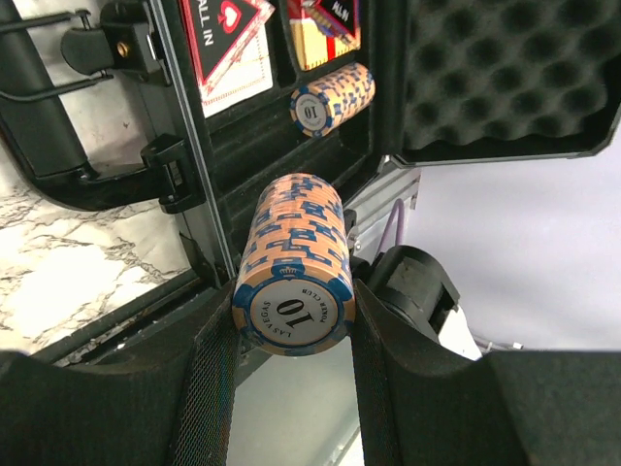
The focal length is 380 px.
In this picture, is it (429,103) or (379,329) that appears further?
(429,103)

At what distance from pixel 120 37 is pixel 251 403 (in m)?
0.361

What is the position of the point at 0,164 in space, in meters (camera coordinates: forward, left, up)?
(0.163, 0.136, 0.032)

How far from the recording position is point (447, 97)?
36.1cm

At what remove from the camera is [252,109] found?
0.242m

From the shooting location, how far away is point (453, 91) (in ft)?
1.174

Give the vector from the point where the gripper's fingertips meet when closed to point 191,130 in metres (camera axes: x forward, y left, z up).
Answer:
(0.029, 0.051, 0.069)

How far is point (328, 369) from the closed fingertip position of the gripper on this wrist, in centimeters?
44.5

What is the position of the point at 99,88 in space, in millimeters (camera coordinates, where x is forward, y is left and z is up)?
(184, 105, 73)

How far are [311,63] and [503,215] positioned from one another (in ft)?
1.347

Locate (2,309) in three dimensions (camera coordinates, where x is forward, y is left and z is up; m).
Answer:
(0.180, 0.149, -0.034)

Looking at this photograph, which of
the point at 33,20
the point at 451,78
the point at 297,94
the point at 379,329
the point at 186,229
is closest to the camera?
the point at 379,329

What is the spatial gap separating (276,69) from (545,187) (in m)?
0.424

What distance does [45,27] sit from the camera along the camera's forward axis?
148 mm

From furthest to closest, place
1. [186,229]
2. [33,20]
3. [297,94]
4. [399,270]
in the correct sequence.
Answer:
[399,270] > [297,94] > [186,229] > [33,20]

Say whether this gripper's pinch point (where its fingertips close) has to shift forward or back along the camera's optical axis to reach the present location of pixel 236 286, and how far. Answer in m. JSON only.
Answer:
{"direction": "back", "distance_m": 0.029}

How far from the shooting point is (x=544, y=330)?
0.591 metres

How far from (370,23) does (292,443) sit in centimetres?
52.0

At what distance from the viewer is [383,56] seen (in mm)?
315

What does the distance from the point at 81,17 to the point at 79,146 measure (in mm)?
51

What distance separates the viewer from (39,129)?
15.3 cm

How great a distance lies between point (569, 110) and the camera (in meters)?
0.366

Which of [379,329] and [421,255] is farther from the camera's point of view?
[421,255]

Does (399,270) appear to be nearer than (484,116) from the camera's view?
Yes

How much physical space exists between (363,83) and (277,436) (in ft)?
1.396

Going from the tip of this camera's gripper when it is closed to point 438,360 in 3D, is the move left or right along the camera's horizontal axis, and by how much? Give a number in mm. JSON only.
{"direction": "right", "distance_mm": 30}

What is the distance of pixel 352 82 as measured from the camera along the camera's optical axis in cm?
30.0
